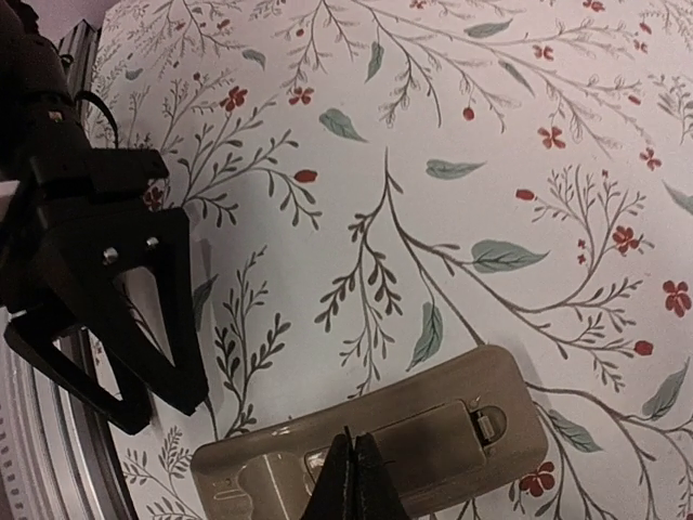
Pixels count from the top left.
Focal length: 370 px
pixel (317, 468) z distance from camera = 4.3 inches.
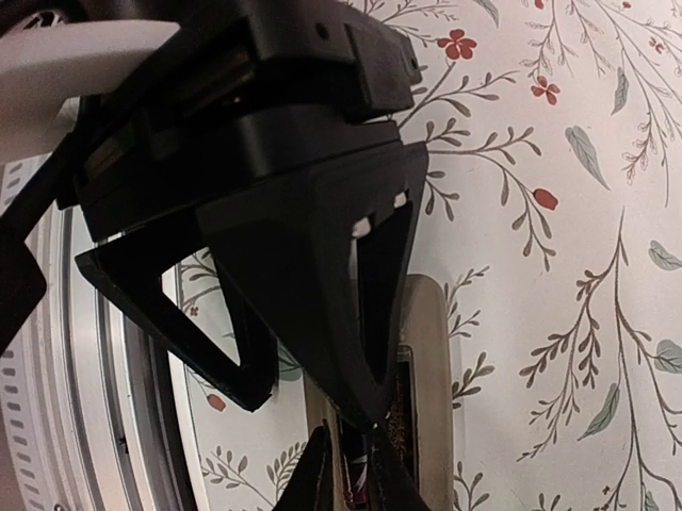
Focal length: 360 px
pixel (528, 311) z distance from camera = 4.9 inches.
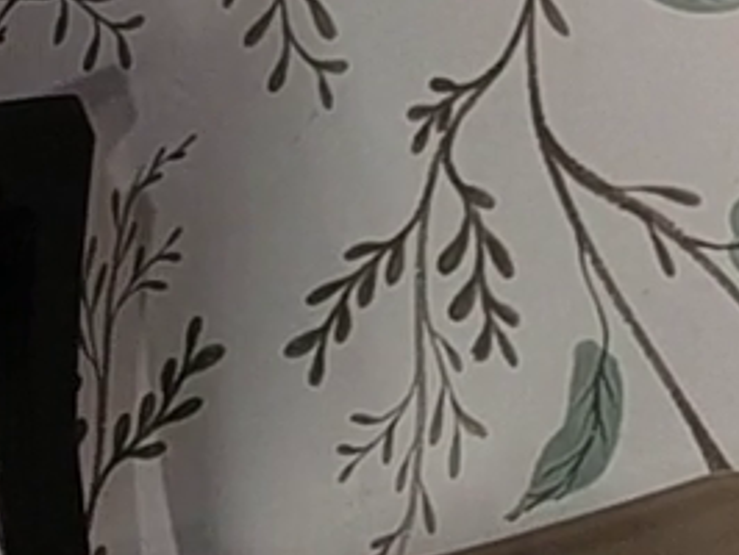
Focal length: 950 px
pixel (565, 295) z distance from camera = 5.3 inches.
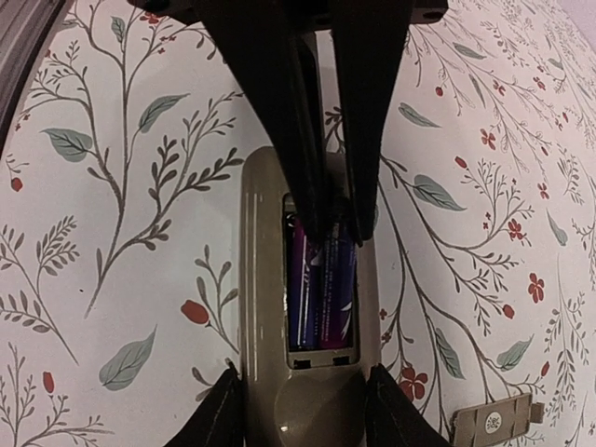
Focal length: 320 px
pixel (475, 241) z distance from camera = 5.6 inches.
